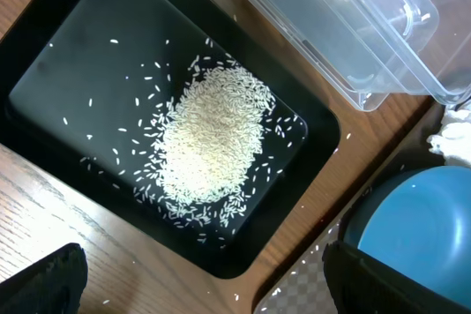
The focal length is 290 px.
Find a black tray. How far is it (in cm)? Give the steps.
Location: (55, 65)
Edge pixels: (19, 18), (302, 194)
Size in the image = √((302 - 19)² + (194 - 18)²) = 333 px
Real size ≈ 27.7 cm
Depth = focal length × real size / size in the image = 290 × 27.7 / 333 = 24.1 cm
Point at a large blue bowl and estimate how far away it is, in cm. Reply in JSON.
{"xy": [422, 235], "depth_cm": 34.9}
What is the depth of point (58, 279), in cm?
8.5
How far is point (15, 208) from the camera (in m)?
0.256
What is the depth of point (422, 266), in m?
0.355
